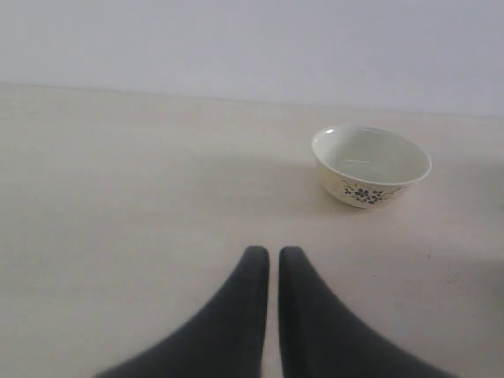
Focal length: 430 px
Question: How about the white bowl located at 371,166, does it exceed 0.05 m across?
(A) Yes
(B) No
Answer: A

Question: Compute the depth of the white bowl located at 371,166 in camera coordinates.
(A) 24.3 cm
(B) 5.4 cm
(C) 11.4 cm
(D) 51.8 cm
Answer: D

